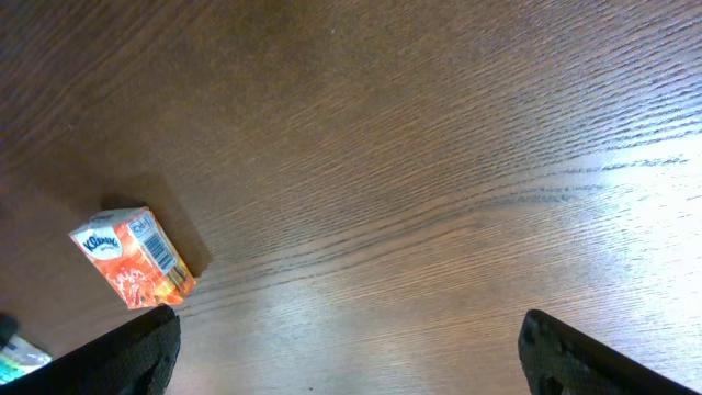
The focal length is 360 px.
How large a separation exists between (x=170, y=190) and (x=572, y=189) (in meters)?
0.242

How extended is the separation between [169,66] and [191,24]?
2.8cm

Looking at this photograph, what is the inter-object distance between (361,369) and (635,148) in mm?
247

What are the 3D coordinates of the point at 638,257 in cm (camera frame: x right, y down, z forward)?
(15.9, 3.3, 19.3)

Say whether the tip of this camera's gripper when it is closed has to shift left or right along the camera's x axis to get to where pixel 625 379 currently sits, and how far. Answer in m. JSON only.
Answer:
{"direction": "right", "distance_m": 0.048}

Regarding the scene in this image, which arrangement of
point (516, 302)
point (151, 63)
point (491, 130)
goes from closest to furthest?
1. point (491, 130)
2. point (151, 63)
3. point (516, 302)

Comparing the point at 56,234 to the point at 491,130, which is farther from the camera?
the point at 56,234

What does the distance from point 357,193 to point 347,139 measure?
34 millimetres

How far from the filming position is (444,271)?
0.742 ft

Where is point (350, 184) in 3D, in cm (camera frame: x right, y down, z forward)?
(0.2, -0.7, 20.8)

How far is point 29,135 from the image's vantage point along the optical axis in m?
0.241

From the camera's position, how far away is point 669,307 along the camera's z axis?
205mm

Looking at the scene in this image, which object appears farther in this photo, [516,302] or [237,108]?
[516,302]

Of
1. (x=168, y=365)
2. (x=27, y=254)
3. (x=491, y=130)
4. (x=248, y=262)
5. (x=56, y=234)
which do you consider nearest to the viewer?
(x=168, y=365)

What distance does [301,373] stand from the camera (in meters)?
0.320

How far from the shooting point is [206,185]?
231mm

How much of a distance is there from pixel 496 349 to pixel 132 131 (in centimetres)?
28.6

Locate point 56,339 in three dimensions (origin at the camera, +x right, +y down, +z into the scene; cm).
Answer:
(-32.0, 15.7, 38.7)

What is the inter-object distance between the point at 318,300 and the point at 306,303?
0.012 metres

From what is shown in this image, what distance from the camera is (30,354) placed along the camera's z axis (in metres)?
0.397

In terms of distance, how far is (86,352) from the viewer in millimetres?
66

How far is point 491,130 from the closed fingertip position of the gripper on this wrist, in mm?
126

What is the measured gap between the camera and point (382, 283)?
24.3 cm

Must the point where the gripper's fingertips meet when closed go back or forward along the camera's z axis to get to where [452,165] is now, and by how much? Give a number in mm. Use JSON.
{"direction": "forward", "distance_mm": 93}

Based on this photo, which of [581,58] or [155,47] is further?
[155,47]

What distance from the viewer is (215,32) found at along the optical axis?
7.04 inches

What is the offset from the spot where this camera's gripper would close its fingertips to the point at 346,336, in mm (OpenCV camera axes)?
(-1, 76, 185)
